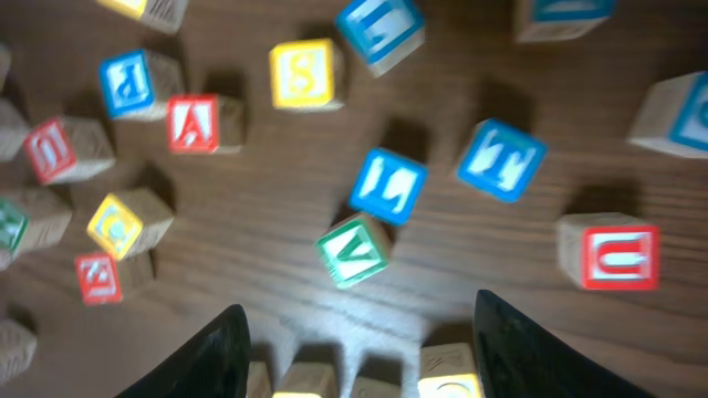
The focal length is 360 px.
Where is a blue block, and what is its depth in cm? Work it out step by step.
Location: (392, 177)
Edges: (375, 216), (401, 156)
Size in pixels = √((401 − 375)² + (216 − 156)²) = 65 px
Actual size ≈ 3.2 cm
Depth = focal length × actual size / size in pixels = 360 × 3.2 / 65 = 17.7 cm
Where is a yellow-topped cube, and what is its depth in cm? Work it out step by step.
Location: (305, 60)
Edges: (271, 75), (341, 74)
Size in pixels = √((341 − 271)² + (75 − 74)²) = 70 px
Actual size ≈ 3.5 cm
Depth = focal length × actual size / size in pixels = 360 × 3.5 / 70 = 18.0 cm
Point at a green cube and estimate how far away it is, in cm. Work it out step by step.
Location: (355, 244)
Edges: (341, 223), (369, 277)
Size in pixels = √((369 − 341)² + (277 − 223)²) = 61 px
Actual size ≈ 3.2 cm
Depth = focal length × actual size / size in pixels = 360 × 3.2 / 61 = 18.9 cm
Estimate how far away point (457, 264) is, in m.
0.21
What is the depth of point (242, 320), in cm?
9.4
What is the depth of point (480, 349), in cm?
9.2
